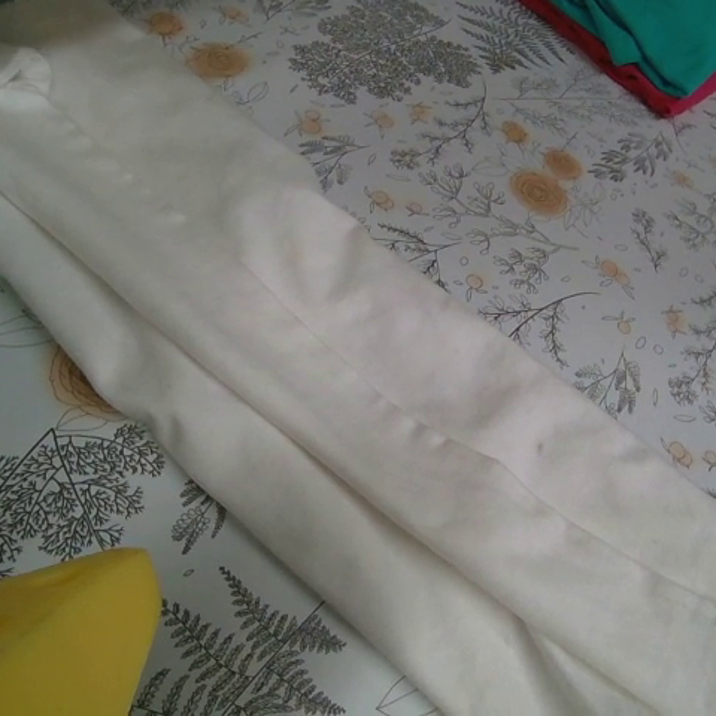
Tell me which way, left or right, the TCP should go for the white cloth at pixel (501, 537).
Right.
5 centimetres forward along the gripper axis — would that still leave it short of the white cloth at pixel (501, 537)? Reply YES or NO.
YES.
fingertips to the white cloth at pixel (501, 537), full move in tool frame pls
2.4 centimetres right / 8.1 centimetres down / 9.4 centimetres forward.
